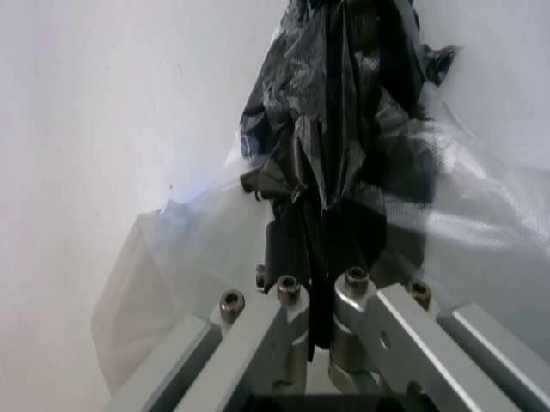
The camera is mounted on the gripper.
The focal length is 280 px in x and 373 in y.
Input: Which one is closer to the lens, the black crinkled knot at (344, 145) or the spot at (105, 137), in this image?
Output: the black crinkled knot at (344, 145)
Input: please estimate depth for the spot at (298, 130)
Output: ~11.0 cm
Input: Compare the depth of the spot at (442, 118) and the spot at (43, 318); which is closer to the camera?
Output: the spot at (442, 118)
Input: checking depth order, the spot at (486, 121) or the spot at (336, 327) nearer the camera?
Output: the spot at (336, 327)
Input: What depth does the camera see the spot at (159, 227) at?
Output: ~21.9 cm
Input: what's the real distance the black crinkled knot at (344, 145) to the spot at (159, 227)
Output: ~16.6 cm
